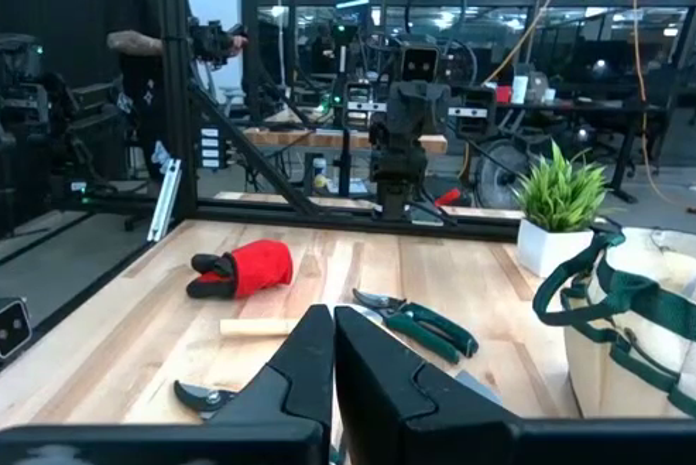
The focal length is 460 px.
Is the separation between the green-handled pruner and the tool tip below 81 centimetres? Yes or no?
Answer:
Yes
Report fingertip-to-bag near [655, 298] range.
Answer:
24.2 centimetres
